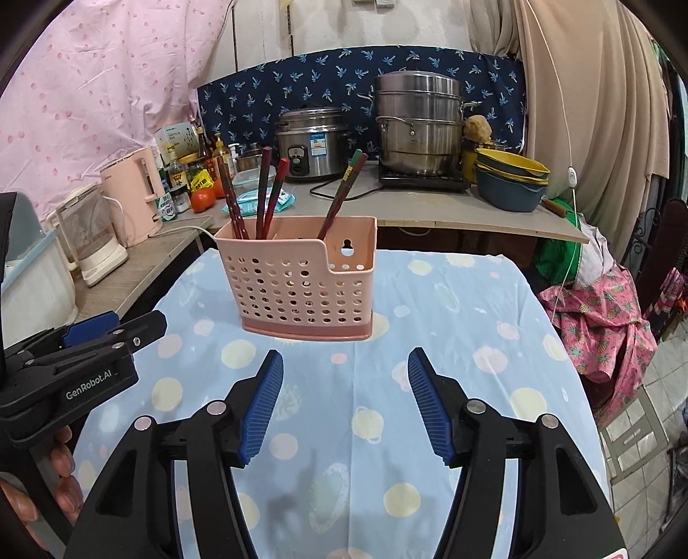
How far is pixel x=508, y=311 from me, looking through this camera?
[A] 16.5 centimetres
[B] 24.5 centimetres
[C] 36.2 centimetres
C
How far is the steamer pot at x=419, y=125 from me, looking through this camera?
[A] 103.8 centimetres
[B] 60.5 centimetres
B
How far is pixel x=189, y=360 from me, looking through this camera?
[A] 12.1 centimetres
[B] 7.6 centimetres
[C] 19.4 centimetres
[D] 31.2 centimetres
D
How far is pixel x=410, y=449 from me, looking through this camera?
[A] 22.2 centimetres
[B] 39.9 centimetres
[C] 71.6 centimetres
A
